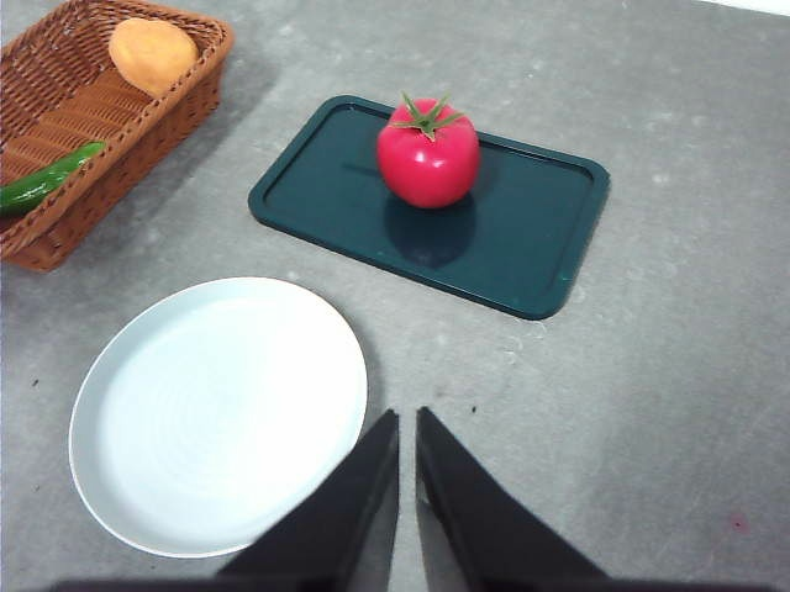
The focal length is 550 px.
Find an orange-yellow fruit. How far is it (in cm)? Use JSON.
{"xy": [152, 56], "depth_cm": 48.0}
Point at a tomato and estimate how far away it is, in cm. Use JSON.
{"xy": [428, 153], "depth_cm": 39.6}
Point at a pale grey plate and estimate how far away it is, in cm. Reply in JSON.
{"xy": [219, 411], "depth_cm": 36.2}
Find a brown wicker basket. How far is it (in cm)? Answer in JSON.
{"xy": [74, 123], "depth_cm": 52.7}
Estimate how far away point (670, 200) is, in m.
0.444
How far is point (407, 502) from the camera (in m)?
0.328
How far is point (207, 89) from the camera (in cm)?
50.1
